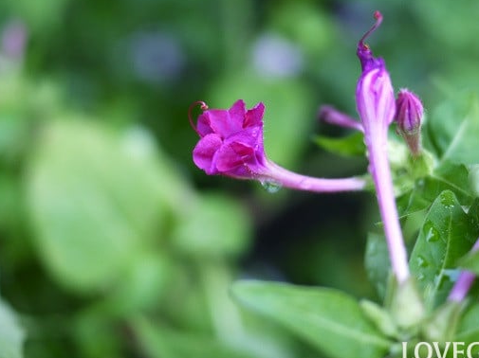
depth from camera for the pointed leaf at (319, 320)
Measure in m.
0.180 m
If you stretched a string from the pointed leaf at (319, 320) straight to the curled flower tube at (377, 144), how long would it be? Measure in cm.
3.3 cm
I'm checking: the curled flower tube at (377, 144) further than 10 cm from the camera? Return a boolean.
true
